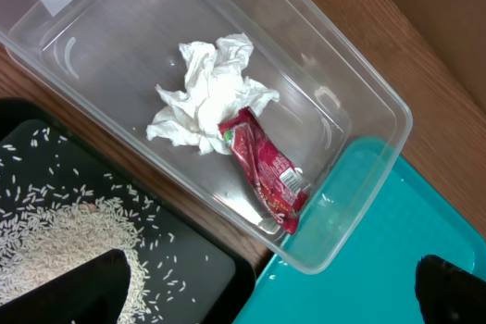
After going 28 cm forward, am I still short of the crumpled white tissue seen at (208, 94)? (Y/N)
N
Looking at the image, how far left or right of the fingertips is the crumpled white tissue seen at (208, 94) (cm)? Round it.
6 cm to the left.
